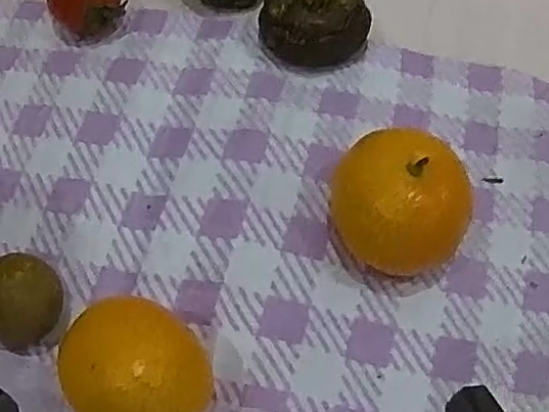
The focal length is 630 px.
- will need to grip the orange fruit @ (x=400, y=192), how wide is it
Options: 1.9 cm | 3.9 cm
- 3.9 cm
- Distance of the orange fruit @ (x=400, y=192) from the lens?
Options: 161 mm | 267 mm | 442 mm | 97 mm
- 161 mm
